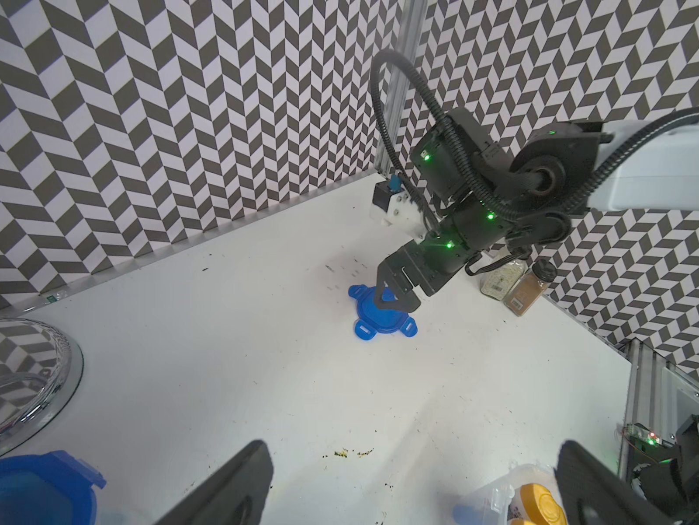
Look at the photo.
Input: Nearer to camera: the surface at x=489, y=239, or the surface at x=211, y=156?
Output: the surface at x=489, y=239
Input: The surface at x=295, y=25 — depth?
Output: 47.6 centimeters
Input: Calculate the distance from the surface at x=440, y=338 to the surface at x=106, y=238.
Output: 49.0 centimeters
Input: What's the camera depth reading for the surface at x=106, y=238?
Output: 45.8 centimeters
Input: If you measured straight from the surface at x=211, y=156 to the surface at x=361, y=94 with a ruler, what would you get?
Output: 32.5 centimeters
